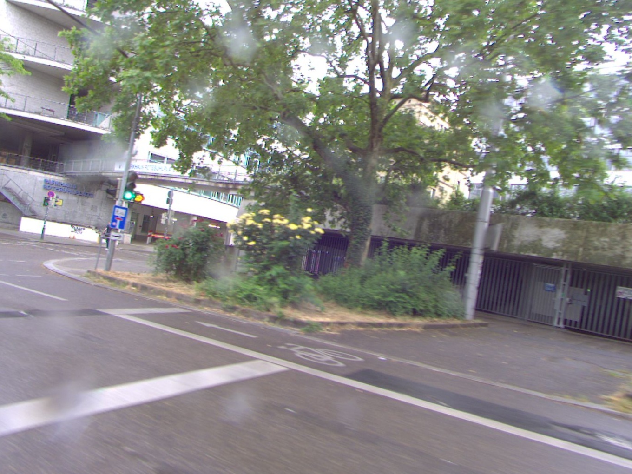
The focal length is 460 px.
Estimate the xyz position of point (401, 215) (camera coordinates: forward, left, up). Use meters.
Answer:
(18.35, -3.46, 0.83)

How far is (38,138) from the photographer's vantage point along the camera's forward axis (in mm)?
45284

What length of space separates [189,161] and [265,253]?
9004mm

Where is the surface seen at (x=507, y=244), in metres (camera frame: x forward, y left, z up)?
(18.40, -7.83, -0.31)

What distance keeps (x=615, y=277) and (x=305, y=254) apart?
17.2 metres

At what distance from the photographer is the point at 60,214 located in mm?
38476

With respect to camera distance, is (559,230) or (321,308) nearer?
(321,308)

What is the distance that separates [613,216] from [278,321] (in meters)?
14.0

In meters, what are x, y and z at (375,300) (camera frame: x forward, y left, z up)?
(12.11, -1.60, -1.63)

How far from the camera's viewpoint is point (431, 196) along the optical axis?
73.9ft

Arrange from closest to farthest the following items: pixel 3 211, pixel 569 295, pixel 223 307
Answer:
pixel 223 307
pixel 569 295
pixel 3 211

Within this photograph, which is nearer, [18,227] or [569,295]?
[569,295]

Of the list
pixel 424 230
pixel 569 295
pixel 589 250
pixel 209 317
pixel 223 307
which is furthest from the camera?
pixel 424 230

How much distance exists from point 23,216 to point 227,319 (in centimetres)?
3317

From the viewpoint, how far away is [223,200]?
1832 inches

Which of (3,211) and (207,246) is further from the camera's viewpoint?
(3,211)

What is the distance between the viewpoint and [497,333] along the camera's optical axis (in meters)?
13.1

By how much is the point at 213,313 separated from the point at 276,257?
78.1 inches

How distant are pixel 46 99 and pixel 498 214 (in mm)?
38221

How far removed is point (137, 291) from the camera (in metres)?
11.8

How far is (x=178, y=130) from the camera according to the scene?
62.8ft

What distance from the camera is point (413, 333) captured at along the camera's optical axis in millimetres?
10768

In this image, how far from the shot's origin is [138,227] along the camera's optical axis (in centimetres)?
5067
